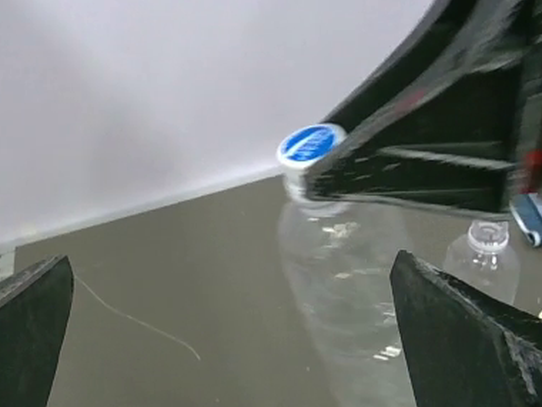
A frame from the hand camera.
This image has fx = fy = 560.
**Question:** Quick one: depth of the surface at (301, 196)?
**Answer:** Its depth is about 244 millimeters.

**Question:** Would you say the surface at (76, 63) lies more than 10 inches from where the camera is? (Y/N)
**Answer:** Y

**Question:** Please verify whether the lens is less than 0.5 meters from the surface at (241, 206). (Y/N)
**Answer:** N

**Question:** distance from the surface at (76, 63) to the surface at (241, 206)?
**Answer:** They're about 306 millimeters apart.

